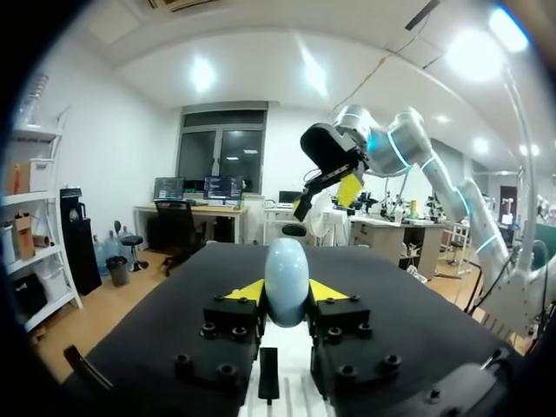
From where the picture was taken, the point at (421, 98) is about 1.7 meters away.
Comparing the point at (186, 195) and the case located at (287, 280), the smaller distance from the camera belongs to the case located at (287, 280).
The point at (169, 162) lies at roughly 2.7 meters from the camera.
The distance between the lens and the point at (280, 151) is 2.7 meters.
The estimated depth of the point at (247, 124) from the camera is 2.8 meters.
The point at (194, 116) is more remote from the camera than the point at (195, 82) by 0.9 meters.
The actual distance between the point at (194, 116) and the case located at (287, 280) is close to 3.6 meters.
